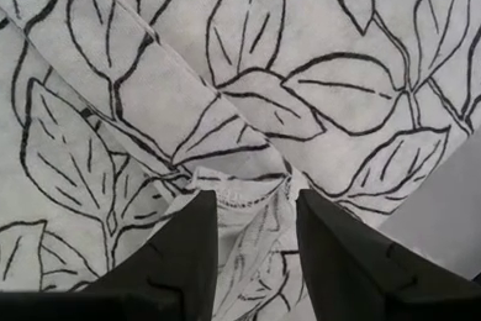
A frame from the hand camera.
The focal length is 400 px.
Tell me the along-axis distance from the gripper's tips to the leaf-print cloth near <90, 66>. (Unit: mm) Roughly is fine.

27

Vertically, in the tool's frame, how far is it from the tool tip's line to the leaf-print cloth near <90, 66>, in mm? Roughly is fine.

up: 34

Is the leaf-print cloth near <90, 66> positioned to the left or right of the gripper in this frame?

left

